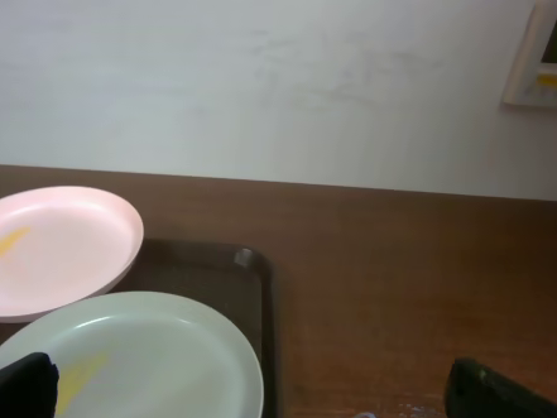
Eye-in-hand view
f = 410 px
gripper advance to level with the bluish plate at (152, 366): 6.2 in
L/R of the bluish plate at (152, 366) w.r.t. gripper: Left
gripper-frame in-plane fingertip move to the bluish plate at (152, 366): 2.8 in to the left and 5.8 in down
